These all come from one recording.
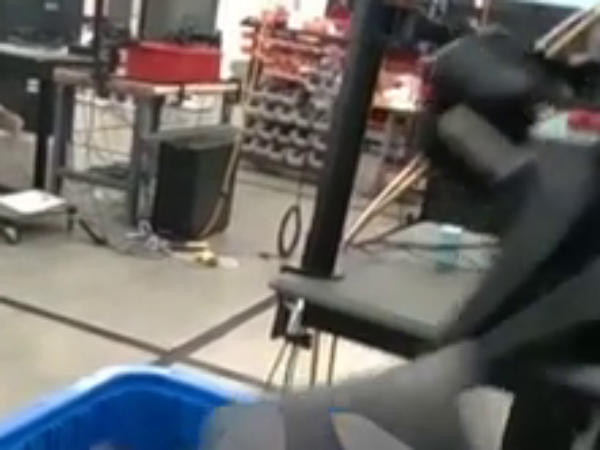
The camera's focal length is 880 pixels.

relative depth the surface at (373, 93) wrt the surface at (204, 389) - 0.4 metres
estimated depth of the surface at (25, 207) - 4.5 metres
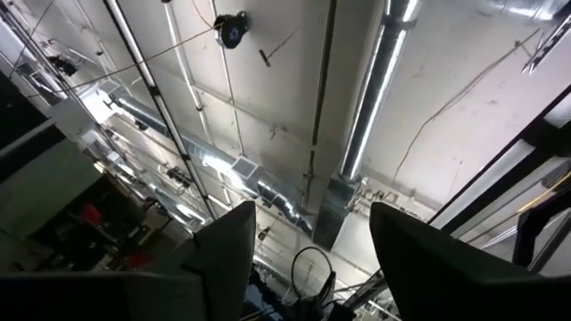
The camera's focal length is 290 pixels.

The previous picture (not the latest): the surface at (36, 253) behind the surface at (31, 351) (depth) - 1.1 metres
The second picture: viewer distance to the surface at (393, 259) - 0.1 metres
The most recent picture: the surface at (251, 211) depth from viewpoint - 0.1 metres
